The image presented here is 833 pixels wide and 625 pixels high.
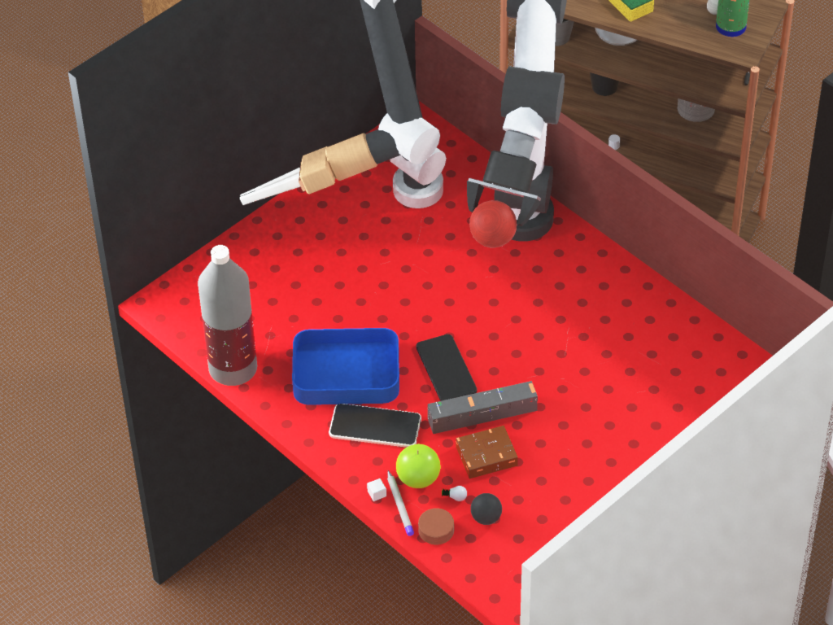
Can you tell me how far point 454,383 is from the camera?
445.1 cm

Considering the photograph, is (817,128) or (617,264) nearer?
(617,264)

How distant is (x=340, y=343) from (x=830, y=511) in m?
1.39

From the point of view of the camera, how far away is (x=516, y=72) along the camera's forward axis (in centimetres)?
428.0

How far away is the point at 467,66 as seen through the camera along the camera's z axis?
472.0 centimetres

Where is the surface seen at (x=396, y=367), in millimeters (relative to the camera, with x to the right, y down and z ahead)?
(-36, 99, 4484)

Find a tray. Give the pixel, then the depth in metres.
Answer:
(346, 366), 4.487 metres

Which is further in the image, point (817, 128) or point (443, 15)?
point (443, 15)

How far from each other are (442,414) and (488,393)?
0.305 ft

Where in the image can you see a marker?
(400, 504)

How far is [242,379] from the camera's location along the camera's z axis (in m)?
4.46

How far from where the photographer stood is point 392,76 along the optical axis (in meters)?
4.26

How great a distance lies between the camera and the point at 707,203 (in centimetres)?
576.1

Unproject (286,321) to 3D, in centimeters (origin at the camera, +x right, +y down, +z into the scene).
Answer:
(-23.7, 1.7, 456.1)

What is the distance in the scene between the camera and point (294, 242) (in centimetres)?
468.7

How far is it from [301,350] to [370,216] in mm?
351

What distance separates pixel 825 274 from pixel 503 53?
2.823 ft

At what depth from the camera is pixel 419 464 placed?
4263mm
